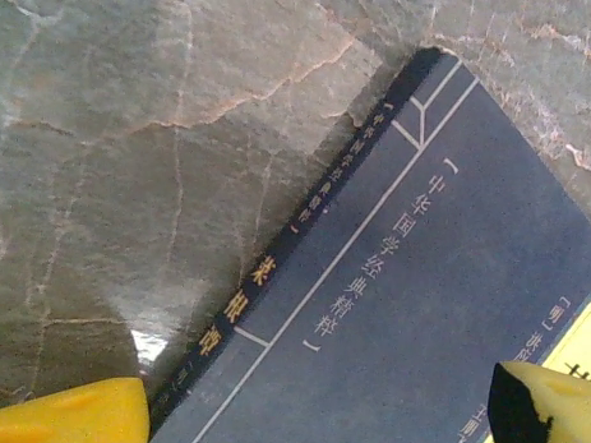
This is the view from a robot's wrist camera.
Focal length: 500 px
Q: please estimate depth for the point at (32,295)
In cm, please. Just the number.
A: 8.8
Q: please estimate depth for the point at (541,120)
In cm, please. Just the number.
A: 12.0
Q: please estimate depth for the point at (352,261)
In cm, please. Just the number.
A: 10.2
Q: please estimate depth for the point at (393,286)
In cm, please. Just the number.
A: 10.8
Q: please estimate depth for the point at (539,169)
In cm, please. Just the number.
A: 11.3
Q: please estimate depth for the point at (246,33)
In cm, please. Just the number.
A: 8.5
